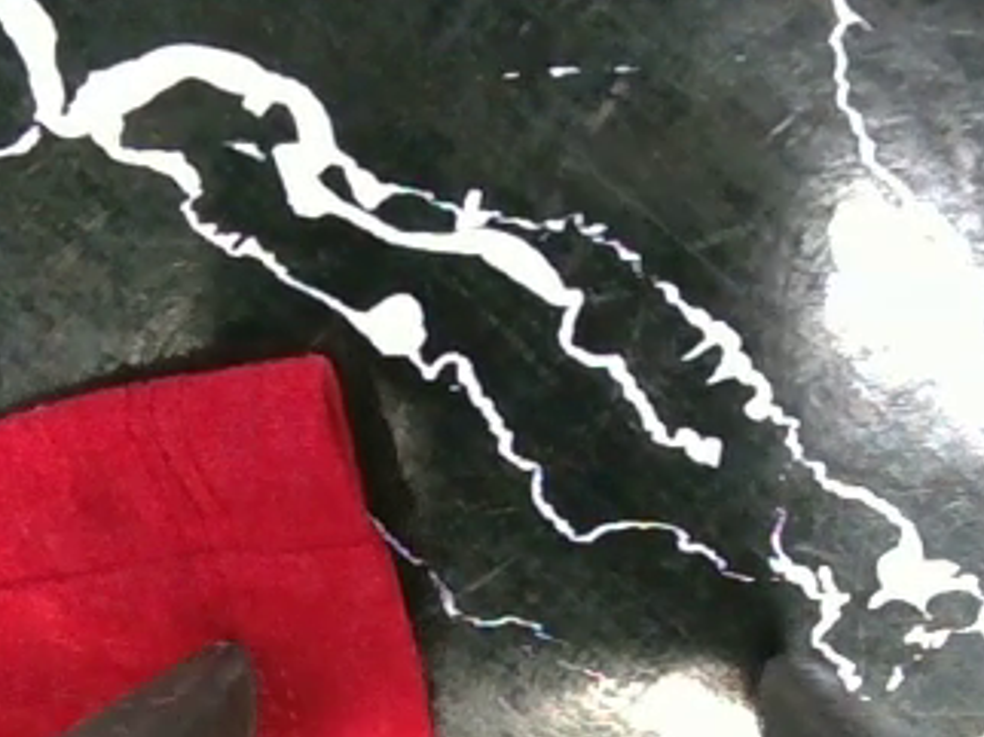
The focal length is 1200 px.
The red cloth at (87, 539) is positioned to the gripper's left.
